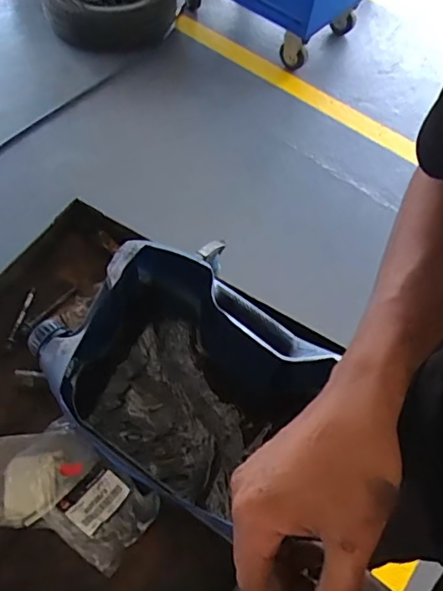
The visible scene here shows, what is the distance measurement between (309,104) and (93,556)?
85.18 inches

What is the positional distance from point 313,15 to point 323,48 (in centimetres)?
23.2

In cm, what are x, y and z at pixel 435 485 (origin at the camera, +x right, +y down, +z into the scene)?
(21.4, 19.1, 54.2)

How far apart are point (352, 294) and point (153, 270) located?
165.4cm

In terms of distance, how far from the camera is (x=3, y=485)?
0.544 metres

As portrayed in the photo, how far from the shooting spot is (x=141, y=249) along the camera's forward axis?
0.585m

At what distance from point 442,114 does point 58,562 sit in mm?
524

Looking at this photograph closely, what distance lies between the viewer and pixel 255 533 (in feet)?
0.983

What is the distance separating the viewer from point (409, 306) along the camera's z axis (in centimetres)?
33.8

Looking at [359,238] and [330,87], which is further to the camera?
[330,87]

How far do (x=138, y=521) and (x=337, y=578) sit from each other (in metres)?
0.287

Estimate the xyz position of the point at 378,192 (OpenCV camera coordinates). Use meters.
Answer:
(0.603, -0.396, 2.053)

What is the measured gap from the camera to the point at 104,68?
229.6cm

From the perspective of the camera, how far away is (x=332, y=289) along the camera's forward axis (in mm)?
2147

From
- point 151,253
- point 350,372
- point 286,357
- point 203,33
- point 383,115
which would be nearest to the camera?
point 350,372

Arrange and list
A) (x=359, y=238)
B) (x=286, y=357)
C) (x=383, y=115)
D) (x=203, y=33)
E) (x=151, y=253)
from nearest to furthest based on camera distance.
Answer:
1. (x=286, y=357)
2. (x=151, y=253)
3. (x=359, y=238)
4. (x=383, y=115)
5. (x=203, y=33)

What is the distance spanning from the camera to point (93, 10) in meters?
2.099

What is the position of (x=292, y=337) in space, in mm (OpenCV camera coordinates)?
(77, 46, 576)

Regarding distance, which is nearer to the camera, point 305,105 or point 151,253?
point 151,253

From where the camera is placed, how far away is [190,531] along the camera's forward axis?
0.545 meters

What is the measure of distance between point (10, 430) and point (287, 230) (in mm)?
1605

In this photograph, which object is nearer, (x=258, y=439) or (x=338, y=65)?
(x=258, y=439)

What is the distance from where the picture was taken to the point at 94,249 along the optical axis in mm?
696
